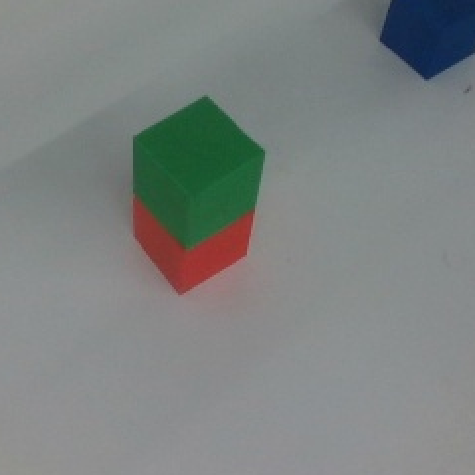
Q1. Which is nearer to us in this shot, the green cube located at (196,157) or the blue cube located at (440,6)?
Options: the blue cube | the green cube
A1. the green cube

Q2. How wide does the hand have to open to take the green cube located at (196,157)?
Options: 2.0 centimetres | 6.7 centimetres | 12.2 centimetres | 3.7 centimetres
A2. 6.7 centimetres

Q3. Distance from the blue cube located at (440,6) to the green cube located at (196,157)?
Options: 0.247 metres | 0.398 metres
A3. 0.247 metres

